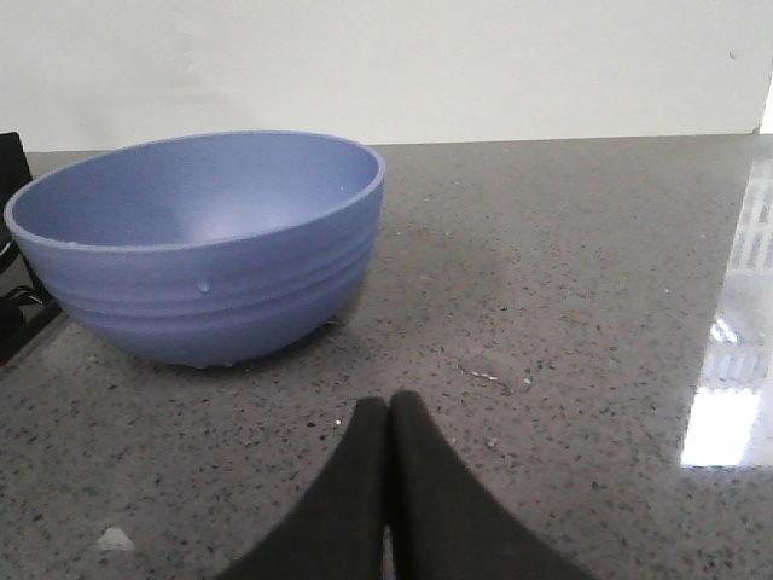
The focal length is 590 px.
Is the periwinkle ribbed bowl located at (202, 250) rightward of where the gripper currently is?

No.

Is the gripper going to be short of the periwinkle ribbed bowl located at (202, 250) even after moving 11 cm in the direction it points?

No.

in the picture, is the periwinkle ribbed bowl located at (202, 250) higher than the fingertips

Yes.

